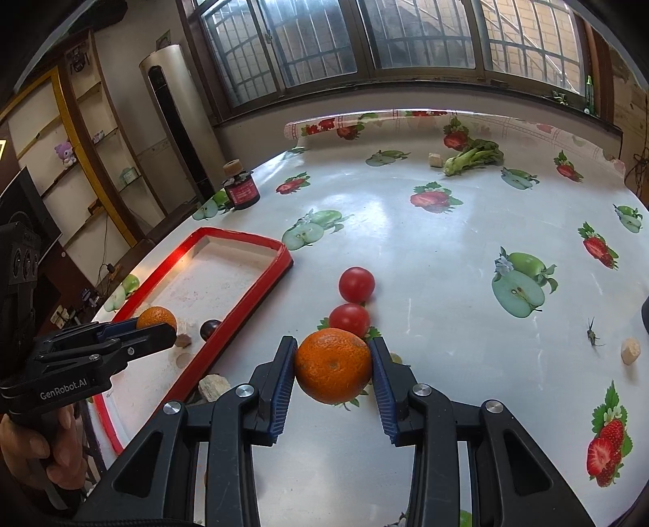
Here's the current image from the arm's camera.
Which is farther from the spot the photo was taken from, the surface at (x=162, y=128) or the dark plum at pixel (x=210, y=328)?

the surface at (x=162, y=128)

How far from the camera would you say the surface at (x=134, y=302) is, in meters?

about 0.288 m

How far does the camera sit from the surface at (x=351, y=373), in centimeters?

about 10.0 cm

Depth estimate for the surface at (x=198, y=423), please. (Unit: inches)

about 2.5 in

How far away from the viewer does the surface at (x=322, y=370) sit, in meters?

about 0.100 m

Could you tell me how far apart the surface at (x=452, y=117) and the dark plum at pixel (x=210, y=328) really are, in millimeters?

about 581 mm

